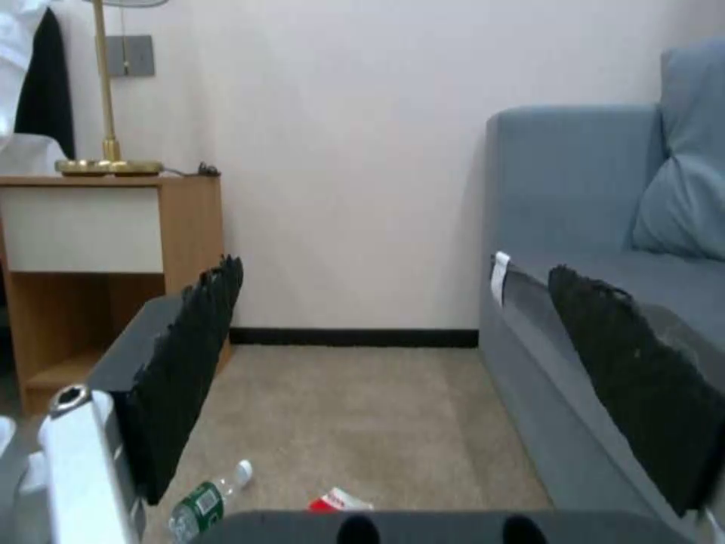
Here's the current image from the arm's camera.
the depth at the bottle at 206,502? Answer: About 0.598 meters from the camera.
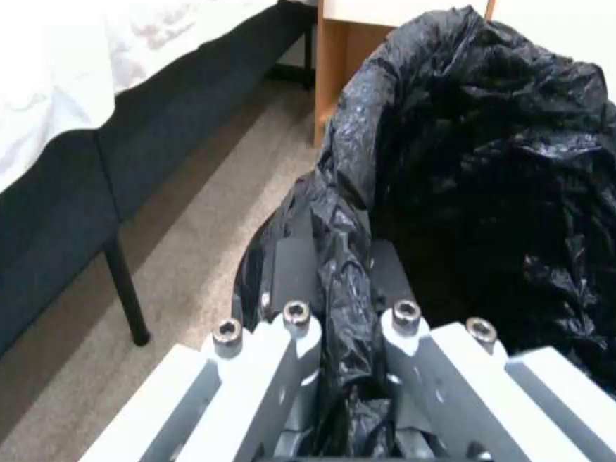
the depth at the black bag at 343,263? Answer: About 0.100 meters from the camera.
